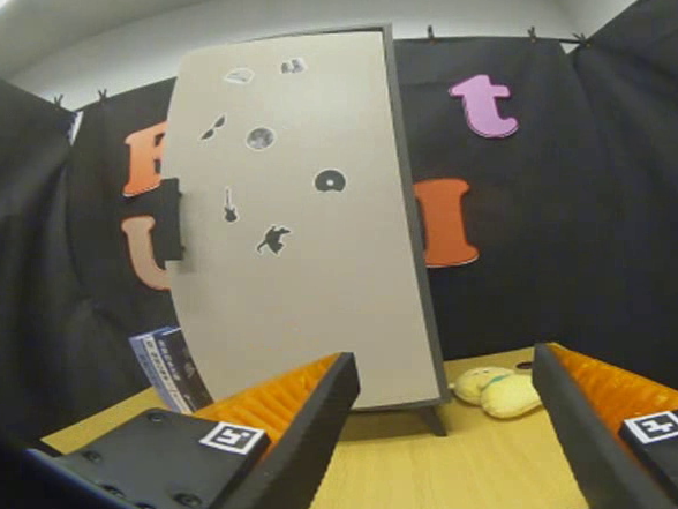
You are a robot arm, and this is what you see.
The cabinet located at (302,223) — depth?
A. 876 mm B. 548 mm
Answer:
B. 548 mm
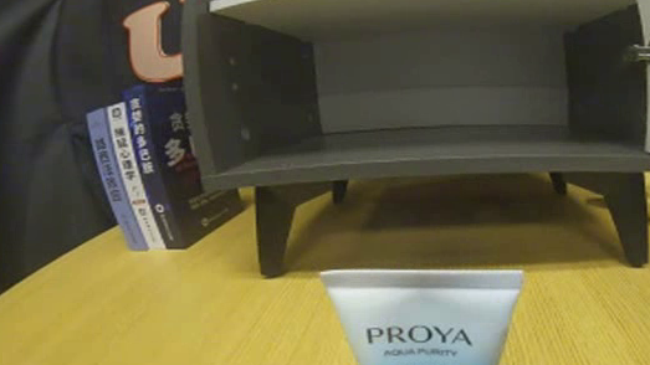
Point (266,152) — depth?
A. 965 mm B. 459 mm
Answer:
B. 459 mm
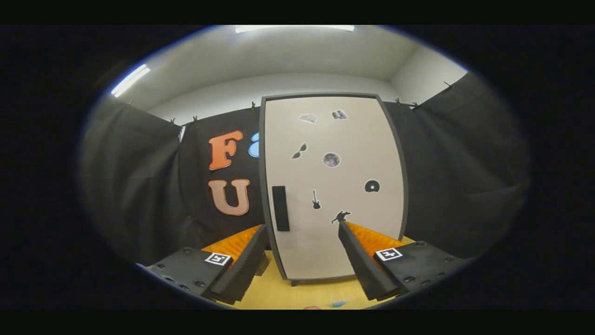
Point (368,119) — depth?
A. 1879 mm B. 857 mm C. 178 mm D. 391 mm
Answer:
D. 391 mm
